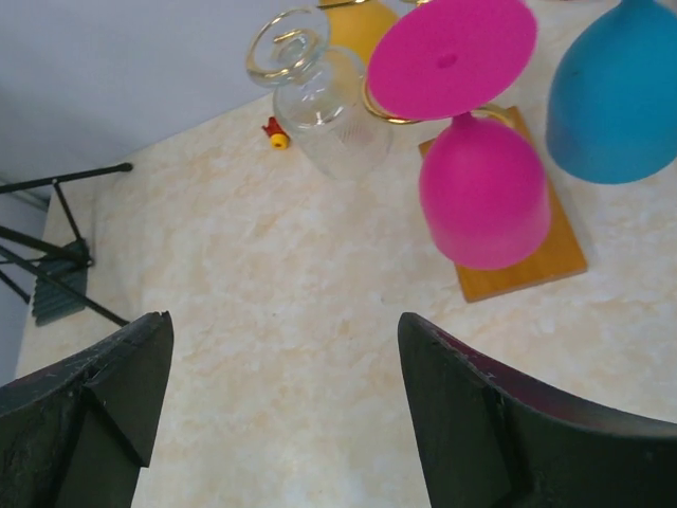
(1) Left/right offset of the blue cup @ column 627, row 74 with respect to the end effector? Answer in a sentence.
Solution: Compared with the fingertips, the blue cup @ column 627, row 74 sits off to the side by 18.7 cm to the right.
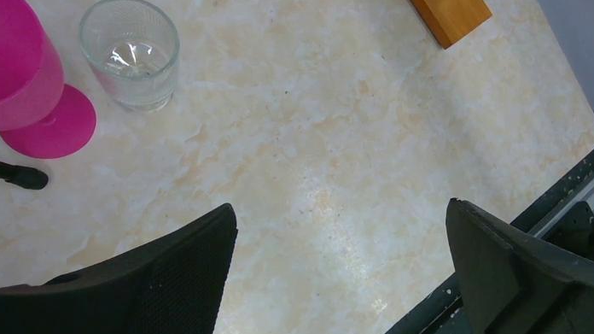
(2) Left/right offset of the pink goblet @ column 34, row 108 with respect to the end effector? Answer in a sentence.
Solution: Compared with the fingertips, the pink goblet @ column 34, row 108 sits off to the side by 19.8 cm to the left.
